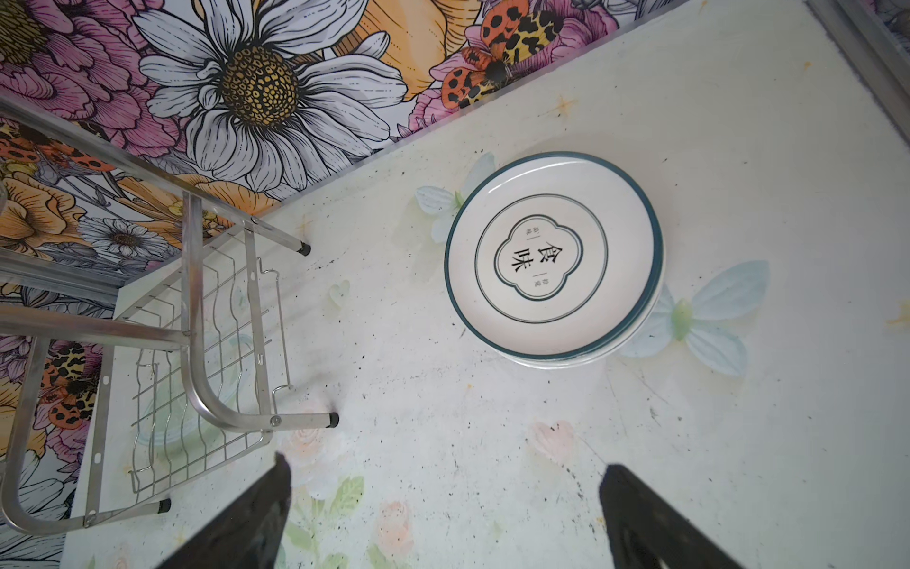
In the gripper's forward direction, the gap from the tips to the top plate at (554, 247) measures 22.0 cm.
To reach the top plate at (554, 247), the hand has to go right.
